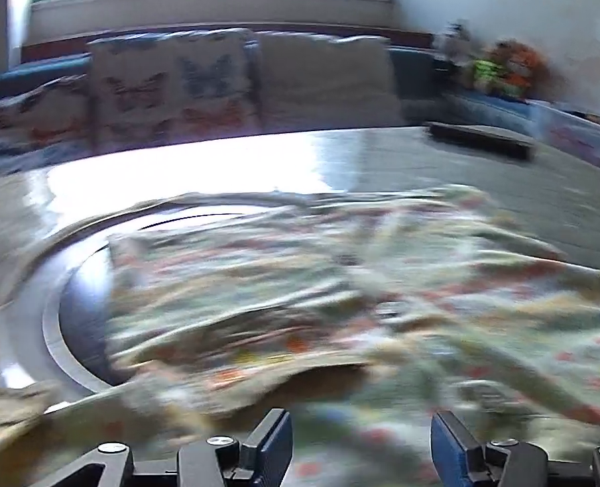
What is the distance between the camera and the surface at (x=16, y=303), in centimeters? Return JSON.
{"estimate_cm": 29}
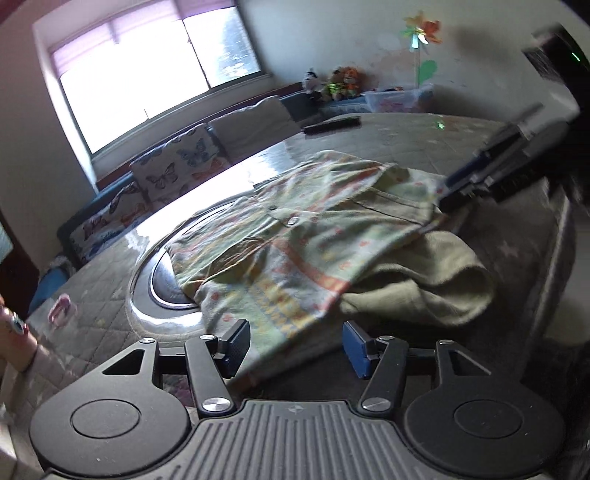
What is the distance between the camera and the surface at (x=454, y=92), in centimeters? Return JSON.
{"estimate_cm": 125}
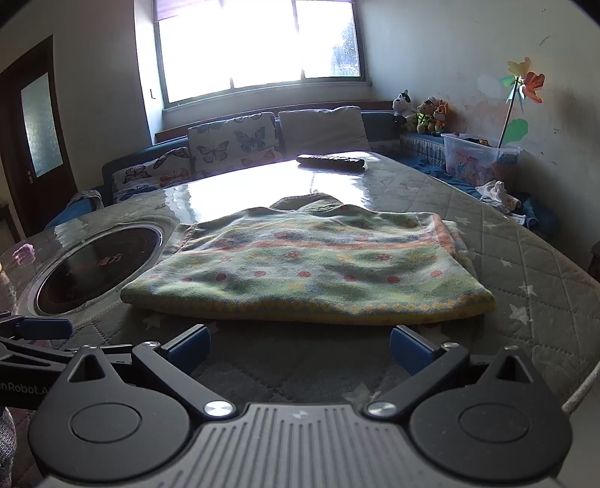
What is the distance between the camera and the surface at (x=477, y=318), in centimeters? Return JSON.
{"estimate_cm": 18}
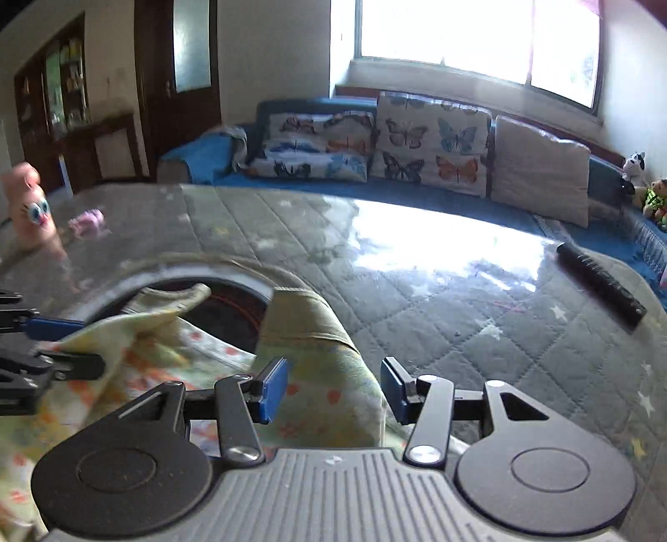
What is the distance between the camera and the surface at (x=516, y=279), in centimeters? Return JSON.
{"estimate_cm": 30}
